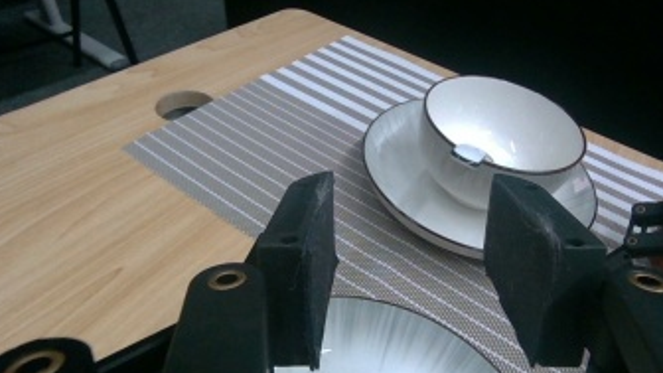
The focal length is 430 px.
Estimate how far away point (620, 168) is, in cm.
40.5
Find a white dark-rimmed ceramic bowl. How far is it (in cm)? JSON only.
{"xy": [496, 131], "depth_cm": 33.9}
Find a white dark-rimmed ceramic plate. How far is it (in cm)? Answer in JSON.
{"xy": [450, 223], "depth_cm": 30.8}
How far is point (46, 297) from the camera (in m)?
0.235
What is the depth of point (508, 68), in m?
1.254
